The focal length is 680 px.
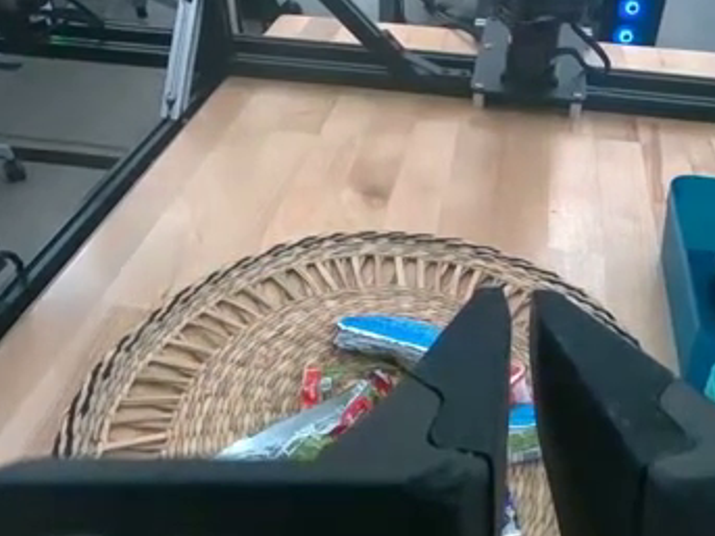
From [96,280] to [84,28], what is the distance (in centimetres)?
46.2

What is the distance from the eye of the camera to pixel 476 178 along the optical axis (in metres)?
0.637

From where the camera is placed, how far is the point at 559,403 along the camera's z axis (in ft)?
0.289

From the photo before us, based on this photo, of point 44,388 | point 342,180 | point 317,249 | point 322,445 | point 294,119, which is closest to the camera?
point 322,445

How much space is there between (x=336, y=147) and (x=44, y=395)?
1.156 feet

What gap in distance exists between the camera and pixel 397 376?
0.427 m

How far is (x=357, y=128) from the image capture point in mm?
720

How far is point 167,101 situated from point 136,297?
0.964 ft

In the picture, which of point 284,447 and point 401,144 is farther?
point 401,144

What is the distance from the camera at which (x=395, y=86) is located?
78.4cm

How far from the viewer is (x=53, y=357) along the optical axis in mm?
484

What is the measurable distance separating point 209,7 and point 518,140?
1.226 feet

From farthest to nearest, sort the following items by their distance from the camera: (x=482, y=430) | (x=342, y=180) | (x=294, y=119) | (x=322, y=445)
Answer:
(x=294, y=119)
(x=342, y=180)
(x=322, y=445)
(x=482, y=430)

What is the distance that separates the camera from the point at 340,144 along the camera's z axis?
2.276ft

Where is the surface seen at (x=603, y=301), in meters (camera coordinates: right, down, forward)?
(0.188, 0.026, 0.499)

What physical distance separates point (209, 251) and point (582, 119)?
0.426m

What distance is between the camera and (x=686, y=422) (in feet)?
0.203

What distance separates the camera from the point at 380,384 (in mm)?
413

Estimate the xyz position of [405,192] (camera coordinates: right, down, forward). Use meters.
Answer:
(0.046, -0.069, 0.622)

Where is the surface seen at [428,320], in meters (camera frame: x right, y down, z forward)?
(0.051, 0.037, 0.480)

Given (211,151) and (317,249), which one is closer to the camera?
(317,249)

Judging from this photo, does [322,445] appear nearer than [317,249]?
Yes

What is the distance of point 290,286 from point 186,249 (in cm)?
10.7
